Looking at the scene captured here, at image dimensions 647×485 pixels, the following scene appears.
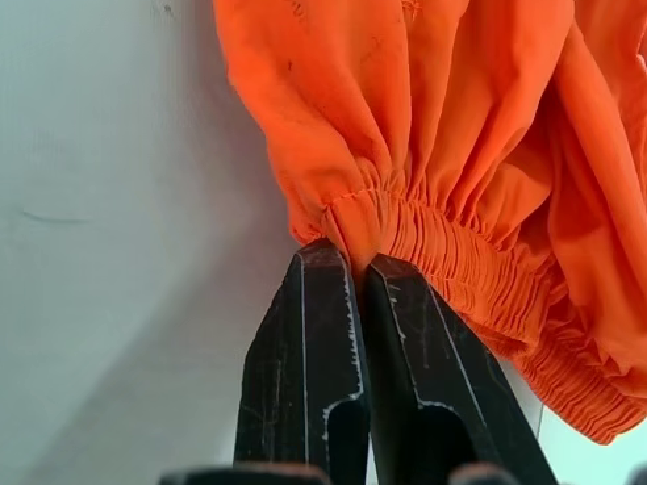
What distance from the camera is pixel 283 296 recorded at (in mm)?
74

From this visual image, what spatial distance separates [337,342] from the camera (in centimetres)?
6.5

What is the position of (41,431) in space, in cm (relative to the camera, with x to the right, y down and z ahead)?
(-4.6, 3.1, 8.3)

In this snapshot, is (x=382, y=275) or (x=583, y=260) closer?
(x=382, y=275)

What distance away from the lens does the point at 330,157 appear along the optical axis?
0.295 ft

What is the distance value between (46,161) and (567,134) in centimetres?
12.7

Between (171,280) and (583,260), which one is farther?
(583,260)

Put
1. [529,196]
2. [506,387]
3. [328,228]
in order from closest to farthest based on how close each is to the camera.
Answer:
[506,387] → [328,228] → [529,196]

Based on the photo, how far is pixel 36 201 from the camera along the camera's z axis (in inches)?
3.09

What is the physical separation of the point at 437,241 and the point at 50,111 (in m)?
0.082

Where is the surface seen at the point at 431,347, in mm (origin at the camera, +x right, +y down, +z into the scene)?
(14, 13, 67)

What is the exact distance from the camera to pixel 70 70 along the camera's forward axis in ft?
0.262

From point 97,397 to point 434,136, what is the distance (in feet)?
0.276

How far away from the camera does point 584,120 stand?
0.135 metres

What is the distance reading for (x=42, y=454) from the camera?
0.083m

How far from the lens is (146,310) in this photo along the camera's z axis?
0.300 ft

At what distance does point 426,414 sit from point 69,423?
6.1cm

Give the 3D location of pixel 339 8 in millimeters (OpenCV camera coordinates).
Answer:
(3, -42, 91)

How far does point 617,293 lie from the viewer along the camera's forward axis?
148mm

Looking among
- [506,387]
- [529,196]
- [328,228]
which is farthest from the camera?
[529,196]

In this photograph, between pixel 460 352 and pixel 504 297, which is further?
pixel 504 297

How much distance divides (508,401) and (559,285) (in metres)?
0.103
